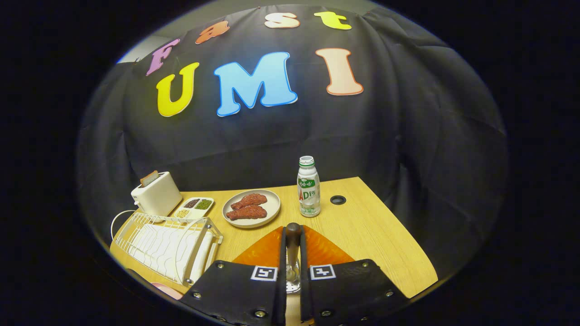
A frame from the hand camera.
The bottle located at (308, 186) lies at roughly 38.2 centimetres from the camera.
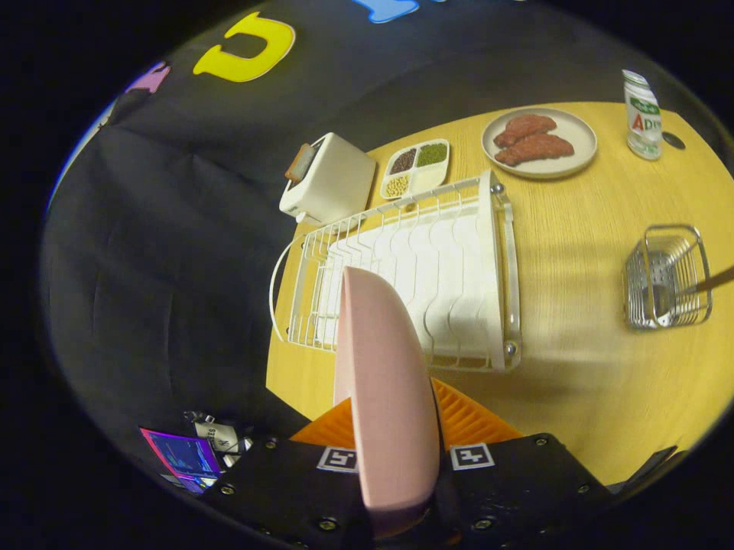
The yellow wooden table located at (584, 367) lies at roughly 17.9 centimetres from the camera.
